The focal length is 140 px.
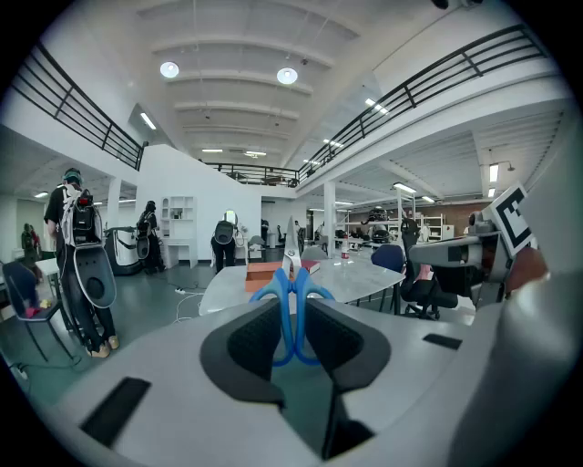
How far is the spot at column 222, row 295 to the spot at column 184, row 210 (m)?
3.88 m.
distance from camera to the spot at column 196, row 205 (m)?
3.42 m.
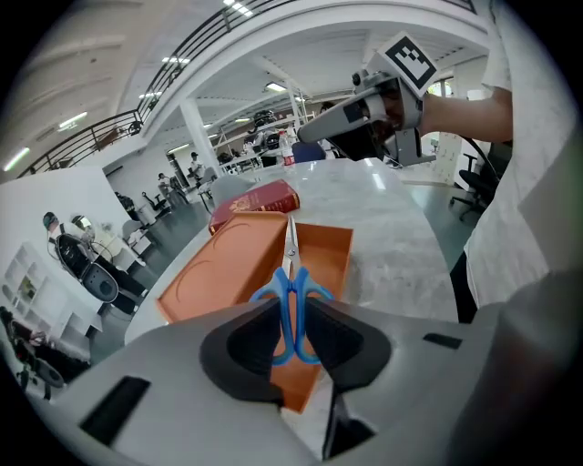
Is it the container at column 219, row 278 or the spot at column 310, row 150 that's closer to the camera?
The container at column 219, row 278.
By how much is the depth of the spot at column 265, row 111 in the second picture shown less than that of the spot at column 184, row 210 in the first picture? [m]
1.42 m.
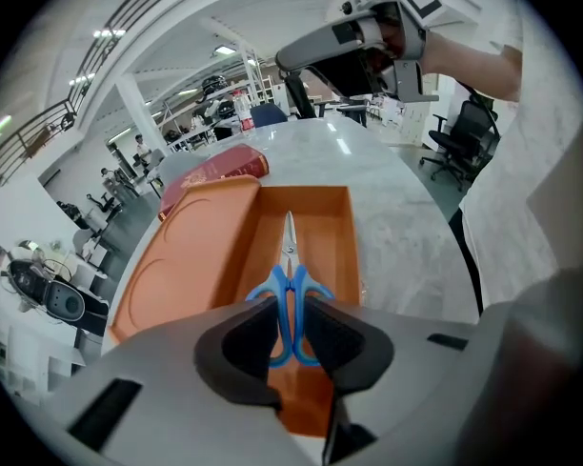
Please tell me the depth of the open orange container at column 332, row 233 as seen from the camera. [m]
0.20 m.
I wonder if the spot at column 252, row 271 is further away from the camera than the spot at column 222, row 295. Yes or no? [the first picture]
Yes.
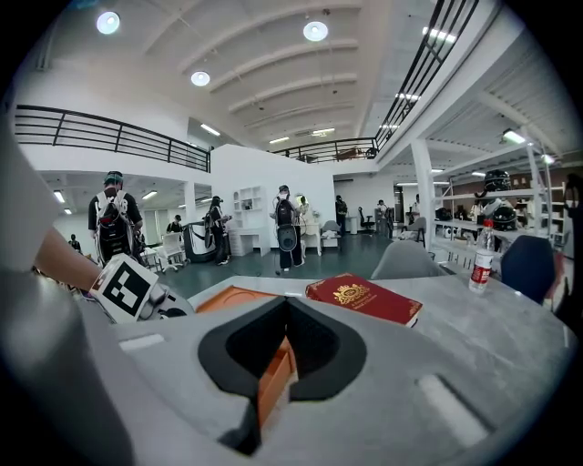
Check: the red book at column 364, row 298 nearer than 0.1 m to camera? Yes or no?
No.
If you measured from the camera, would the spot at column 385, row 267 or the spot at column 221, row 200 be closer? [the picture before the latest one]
The spot at column 385, row 267.
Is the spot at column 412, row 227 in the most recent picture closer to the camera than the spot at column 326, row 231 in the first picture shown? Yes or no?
Yes.
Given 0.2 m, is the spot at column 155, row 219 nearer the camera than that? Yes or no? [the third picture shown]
No.
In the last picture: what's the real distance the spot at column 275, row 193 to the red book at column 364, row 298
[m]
3.68 m.
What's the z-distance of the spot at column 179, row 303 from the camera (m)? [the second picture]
0.16 m.
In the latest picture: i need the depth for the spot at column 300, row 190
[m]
3.57 m.
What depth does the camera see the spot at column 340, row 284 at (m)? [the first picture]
0.68 m.
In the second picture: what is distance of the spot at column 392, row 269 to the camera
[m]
0.20 m.
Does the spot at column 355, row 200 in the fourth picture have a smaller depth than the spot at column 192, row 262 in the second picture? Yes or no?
No.
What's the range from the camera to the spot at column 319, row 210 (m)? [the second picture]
0.38 m.
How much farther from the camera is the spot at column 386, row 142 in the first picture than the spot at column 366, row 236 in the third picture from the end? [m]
1.71 m.
